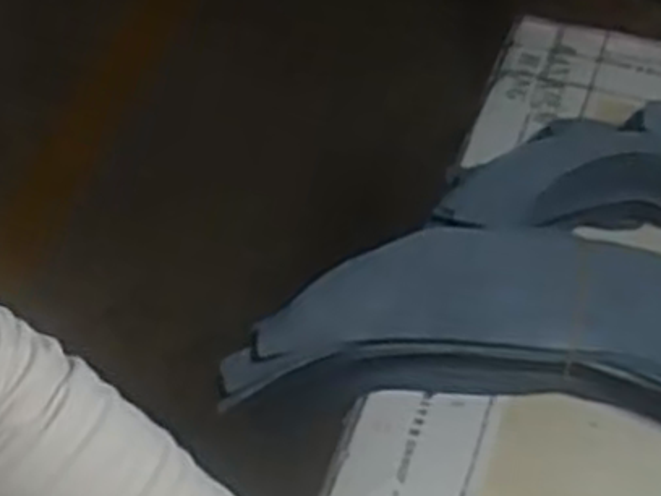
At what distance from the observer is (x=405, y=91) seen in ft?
6.972

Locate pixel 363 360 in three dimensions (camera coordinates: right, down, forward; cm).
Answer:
(1.6, 5.4, 53.9)

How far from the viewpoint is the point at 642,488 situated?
1.741 feet

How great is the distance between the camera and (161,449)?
40.0cm

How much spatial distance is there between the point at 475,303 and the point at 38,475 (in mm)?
234

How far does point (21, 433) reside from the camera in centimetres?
37.7

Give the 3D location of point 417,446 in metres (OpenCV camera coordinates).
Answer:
(0.041, 0.096, 0.542)

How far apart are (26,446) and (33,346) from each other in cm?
4.1

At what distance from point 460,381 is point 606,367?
2.80 inches

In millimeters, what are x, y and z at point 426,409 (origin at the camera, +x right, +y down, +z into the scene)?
(48, 80, 559)

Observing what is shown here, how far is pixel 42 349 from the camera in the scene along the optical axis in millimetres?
404

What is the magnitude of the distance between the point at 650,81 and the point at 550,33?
3.00 inches

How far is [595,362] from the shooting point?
20.74 inches

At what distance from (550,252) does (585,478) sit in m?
0.108

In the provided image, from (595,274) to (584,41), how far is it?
261mm

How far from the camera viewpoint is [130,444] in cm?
39.2

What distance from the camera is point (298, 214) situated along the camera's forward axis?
236.9 centimetres

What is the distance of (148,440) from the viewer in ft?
1.313
